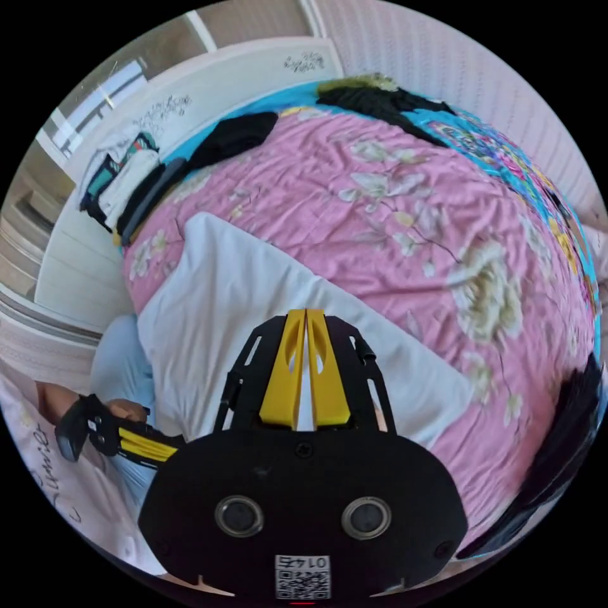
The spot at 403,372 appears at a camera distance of 17.9 cm.
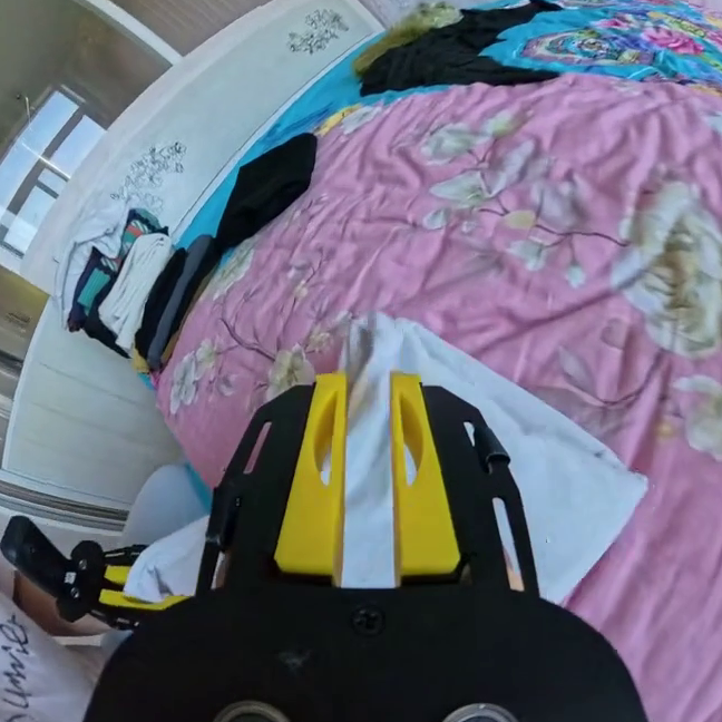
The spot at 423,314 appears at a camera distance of 30.9 cm.
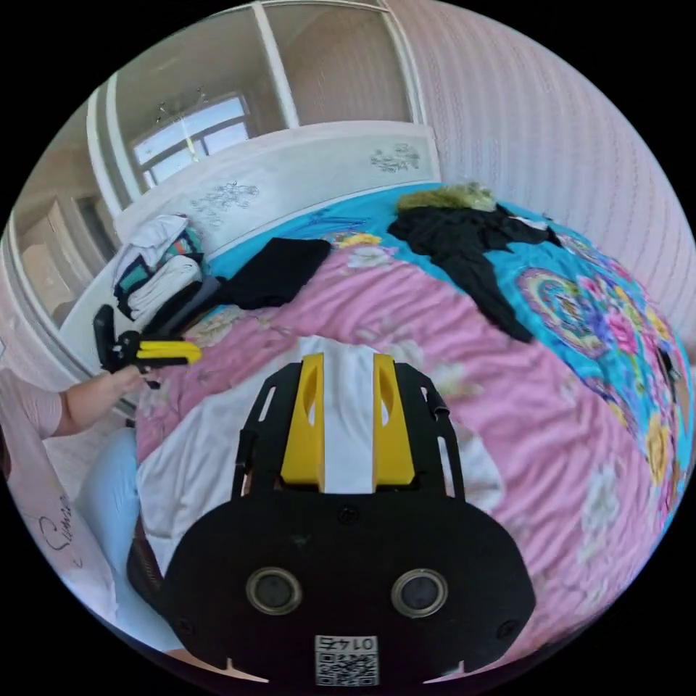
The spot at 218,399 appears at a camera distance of 33.4 cm.
